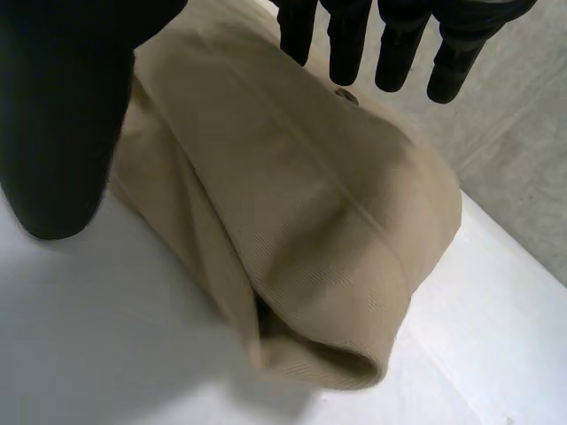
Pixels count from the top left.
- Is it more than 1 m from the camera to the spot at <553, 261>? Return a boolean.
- false
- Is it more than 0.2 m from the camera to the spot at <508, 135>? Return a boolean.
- true
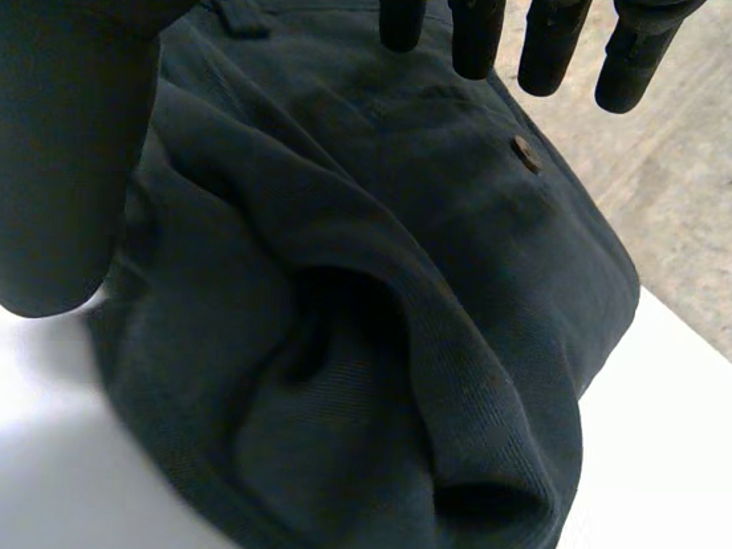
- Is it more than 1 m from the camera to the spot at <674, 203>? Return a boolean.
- false
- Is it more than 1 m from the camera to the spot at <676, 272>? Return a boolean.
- false
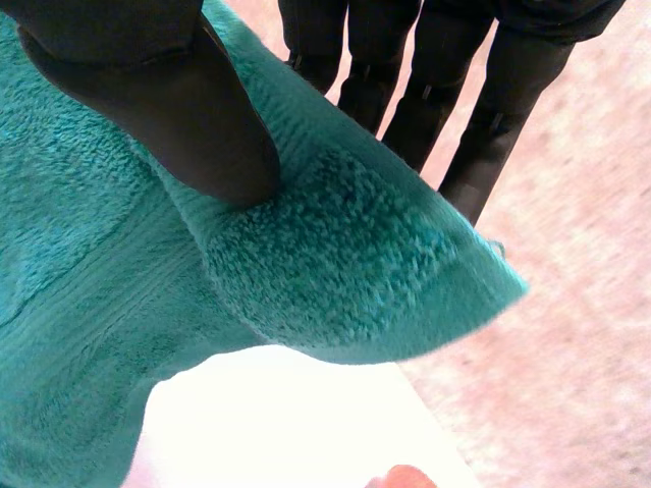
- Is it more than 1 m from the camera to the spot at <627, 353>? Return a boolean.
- false
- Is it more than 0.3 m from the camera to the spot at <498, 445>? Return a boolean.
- true
